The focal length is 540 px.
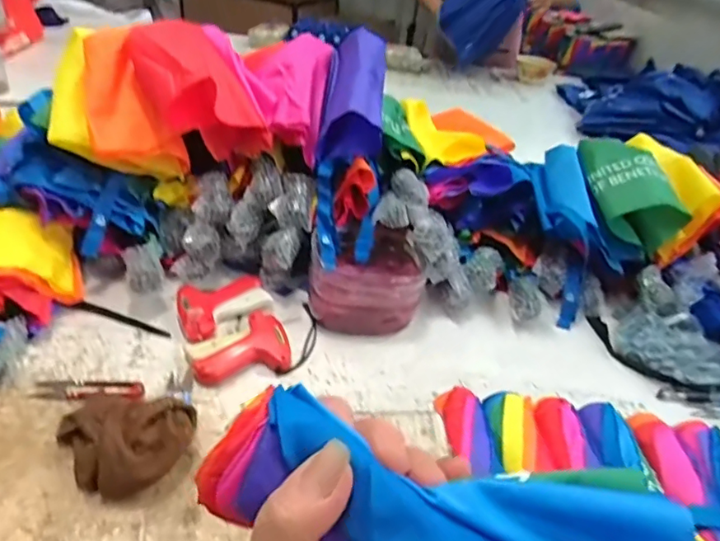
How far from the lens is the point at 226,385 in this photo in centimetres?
63.8

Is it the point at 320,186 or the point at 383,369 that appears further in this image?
the point at 320,186

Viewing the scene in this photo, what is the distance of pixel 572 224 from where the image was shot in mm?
779

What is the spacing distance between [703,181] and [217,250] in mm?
750

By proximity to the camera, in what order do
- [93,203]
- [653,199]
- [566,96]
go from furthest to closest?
[566,96] → [653,199] → [93,203]

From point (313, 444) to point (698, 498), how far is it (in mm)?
500

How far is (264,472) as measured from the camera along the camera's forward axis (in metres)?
0.197

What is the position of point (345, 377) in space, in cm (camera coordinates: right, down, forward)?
(-1.8, 13.4, 67.2)

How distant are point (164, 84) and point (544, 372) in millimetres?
619

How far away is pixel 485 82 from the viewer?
7.467ft

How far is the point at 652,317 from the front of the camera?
0.795 meters

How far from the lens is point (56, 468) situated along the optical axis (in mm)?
522

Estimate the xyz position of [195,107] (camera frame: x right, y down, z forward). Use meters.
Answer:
(-0.211, -0.209, 0.689)

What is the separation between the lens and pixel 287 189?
2.533 ft

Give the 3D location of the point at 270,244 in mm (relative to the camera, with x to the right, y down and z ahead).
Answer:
(-123, -36, 738)

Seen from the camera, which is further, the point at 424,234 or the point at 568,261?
the point at 568,261

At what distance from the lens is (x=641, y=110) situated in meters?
1.554

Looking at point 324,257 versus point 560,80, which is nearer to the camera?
point 324,257

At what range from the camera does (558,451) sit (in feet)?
1.815

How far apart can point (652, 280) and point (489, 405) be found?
0.411 metres

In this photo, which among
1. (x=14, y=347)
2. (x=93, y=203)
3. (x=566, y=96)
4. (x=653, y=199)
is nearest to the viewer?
(x=14, y=347)

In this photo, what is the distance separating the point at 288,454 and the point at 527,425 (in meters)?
0.442

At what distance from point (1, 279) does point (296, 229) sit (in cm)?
36.7
